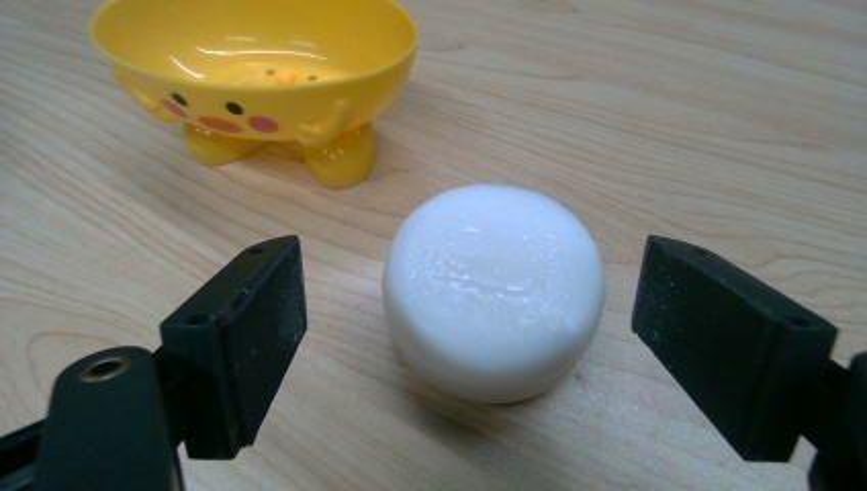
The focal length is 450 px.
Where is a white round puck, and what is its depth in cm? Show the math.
Position in the image: (495, 289)
Edges: (383, 293), (604, 293)
Size in pixels = 604 − 383 = 221 px
Physical size ≈ 6.1 cm
Distance from the camera = focal length × physical size ÷ size in pixels = 450 × 6.1 ÷ 221 = 12.4 cm
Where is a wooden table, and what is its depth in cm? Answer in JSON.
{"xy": [716, 113], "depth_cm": 21.0}
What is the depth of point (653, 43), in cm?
24.2
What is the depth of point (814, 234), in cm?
17.2
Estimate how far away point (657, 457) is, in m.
0.131
